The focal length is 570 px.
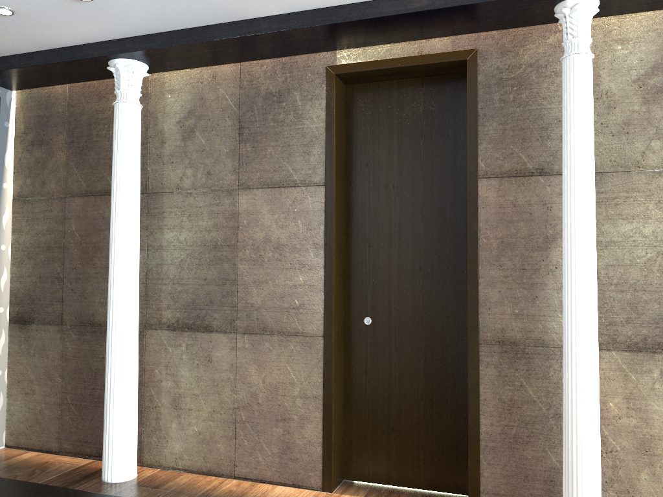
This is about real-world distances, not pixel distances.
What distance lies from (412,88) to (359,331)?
1692 mm

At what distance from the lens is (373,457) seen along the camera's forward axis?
3.88 metres

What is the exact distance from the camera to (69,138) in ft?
14.9

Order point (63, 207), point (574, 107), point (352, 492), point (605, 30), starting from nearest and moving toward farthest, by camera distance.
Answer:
point (574, 107), point (605, 30), point (352, 492), point (63, 207)

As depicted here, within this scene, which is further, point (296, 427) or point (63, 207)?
point (63, 207)

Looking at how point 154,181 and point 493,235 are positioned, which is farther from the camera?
point 154,181

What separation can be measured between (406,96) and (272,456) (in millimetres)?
2598

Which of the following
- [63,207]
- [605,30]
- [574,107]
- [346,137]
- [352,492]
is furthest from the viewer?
[63,207]

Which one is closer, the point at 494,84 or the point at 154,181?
the point at 494,84

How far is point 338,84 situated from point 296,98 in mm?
296

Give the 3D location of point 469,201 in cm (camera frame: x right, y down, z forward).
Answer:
(84, -29, 350)

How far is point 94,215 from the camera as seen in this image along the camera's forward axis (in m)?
4.42

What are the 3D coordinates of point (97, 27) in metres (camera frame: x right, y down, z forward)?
(-1.51, -1.43, 3.71)

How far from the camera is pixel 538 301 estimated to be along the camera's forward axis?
132 inches

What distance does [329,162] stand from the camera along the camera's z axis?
3.81 m

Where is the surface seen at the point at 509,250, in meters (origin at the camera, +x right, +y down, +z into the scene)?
(1.06, 0.01, 3.42)

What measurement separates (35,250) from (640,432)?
14.5 feet

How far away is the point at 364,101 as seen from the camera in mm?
4001

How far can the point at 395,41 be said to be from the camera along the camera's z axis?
3.65 meters

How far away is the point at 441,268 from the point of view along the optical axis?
378cm

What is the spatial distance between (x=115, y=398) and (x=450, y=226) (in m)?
2.54

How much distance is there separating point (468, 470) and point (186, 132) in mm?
2970

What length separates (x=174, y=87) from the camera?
4233 mm
